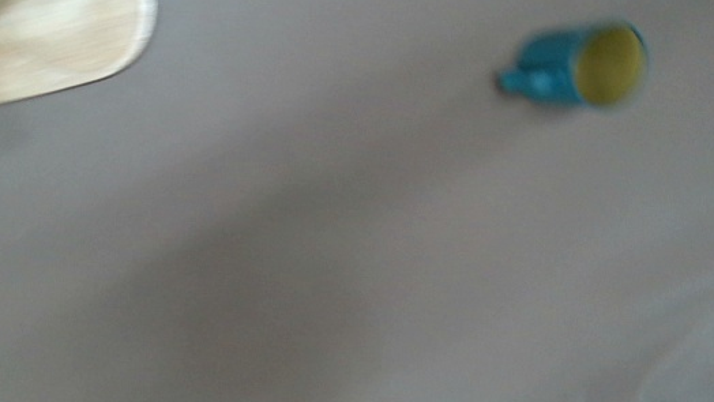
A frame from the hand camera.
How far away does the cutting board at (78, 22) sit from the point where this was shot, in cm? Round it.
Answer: 46 centimetres.
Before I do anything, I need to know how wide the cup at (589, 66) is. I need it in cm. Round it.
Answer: 7 centimetres.
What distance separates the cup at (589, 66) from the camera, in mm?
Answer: 532 millimetres.
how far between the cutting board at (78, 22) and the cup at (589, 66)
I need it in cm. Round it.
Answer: 49 centimetres.
